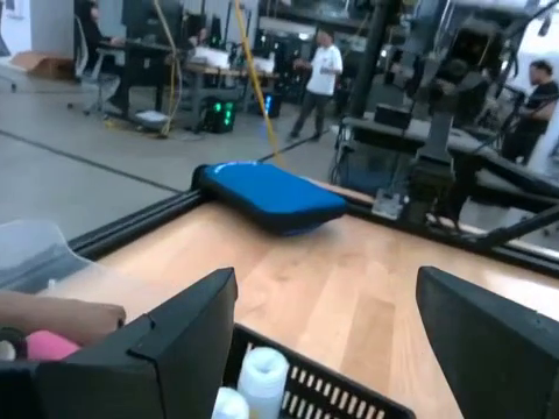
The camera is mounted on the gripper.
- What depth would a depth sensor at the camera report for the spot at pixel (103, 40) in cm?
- Around 427 cm.
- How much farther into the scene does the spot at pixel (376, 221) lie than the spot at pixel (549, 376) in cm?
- Around 68 cm.
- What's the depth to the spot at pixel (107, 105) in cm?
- Around 455 cm.
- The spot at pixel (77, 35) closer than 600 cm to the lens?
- Yes.
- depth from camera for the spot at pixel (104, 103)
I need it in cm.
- Around 462 cm.
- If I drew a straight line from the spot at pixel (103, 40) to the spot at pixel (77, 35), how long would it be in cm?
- Around 51 cm.
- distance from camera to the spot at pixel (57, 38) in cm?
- Around 469 cm.
